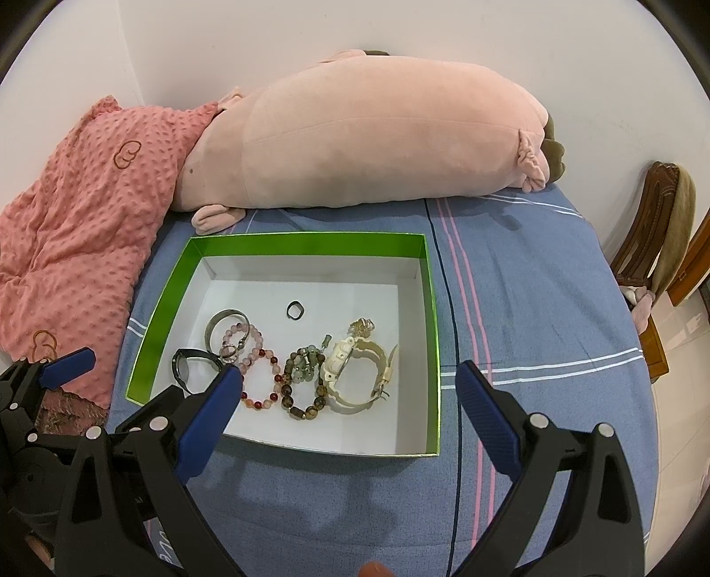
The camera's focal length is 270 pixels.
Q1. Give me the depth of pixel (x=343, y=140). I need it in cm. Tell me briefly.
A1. Somewhere near 31.4 cm.

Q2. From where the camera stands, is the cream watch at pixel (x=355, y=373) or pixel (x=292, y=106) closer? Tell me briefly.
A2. Closer: the cream watch at pixel (x=355, y=373)

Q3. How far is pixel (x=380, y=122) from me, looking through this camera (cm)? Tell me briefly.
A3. The camera is 30.1 cm from pixel (x=380, y=122).

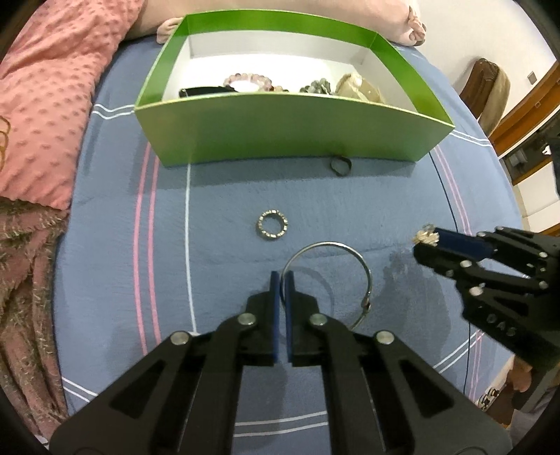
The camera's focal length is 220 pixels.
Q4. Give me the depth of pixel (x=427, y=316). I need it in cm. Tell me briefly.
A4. Somewhere near 16.1 cm.

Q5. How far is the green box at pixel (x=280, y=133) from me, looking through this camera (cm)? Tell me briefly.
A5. The camera is 15.2 cm from the green box at pixel (x=280, y=133).

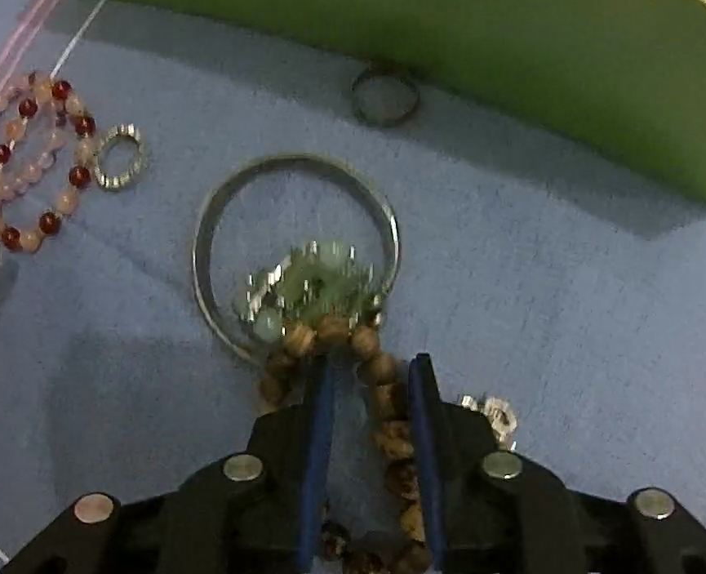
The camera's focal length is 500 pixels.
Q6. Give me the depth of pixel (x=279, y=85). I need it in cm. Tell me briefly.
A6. Somewhere near 15.2 cm.

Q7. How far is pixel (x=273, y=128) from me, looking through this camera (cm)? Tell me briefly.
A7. The camera is 15.0 cm from pixel (x=273, y=128).

